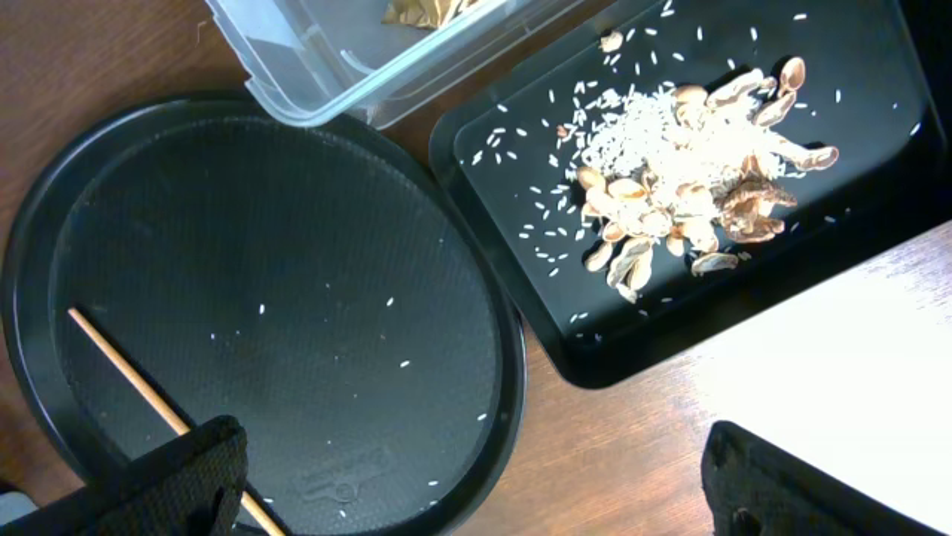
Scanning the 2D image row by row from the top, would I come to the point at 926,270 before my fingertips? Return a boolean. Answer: true
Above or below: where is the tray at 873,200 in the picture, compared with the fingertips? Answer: above
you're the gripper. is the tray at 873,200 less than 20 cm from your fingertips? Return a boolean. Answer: false
